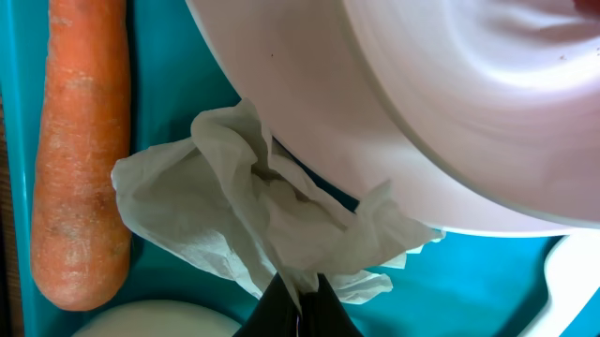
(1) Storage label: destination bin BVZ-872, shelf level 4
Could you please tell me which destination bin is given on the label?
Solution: BVZ-872
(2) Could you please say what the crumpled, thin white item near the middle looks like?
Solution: A crumpled tissue or napkin
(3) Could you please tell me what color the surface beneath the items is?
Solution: The items are on a blue-teal surface.
(4) Where along the depth axis is the spot at (22,20), counting from the camera? (in mm)
Solution: 80
(5) What is the depth value of the spot at (139,182)? (in mm)
Solution: 88
(6) Based on this photo, what's the distance between the spot at (463,17) and the orange carrot near (81,149)? (in mm)
Solution: 111
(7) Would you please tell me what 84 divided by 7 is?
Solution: It is 12
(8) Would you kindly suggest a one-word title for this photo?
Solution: Tableware
(9) Does the orange carrot near (81,149) fall at a range of less than 44 mm from the camera?
Solution: no
